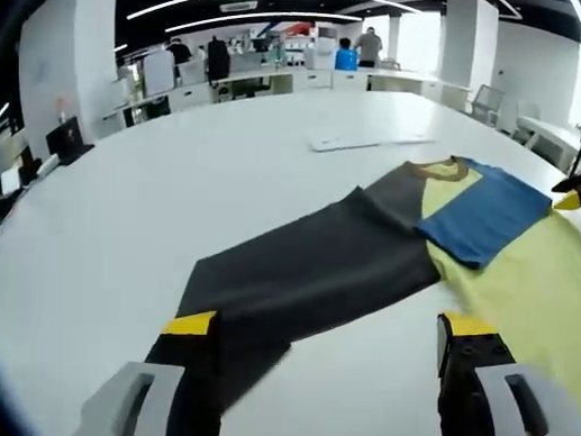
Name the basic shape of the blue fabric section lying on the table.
Rectangular
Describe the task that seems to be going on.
A piece of clothing seems to be being laid out or folded on a table.
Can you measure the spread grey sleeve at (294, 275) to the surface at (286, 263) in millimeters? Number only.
18
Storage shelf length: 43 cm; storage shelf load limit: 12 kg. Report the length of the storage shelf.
The storage shelf is 43 cm long.
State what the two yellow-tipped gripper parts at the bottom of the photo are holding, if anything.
They don't clearly appear to be holding anything, though the left one is right by the dark fabric.
